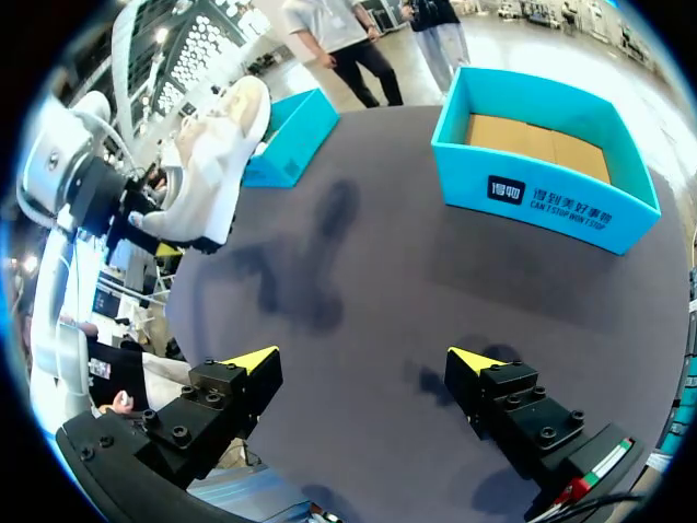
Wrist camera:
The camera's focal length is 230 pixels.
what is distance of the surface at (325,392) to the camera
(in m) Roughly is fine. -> 0.35 meters
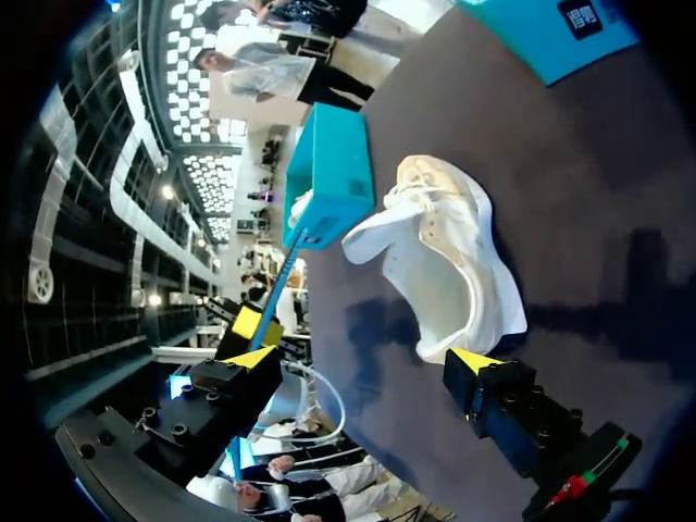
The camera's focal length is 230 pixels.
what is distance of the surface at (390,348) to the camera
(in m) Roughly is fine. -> 0.43 meters
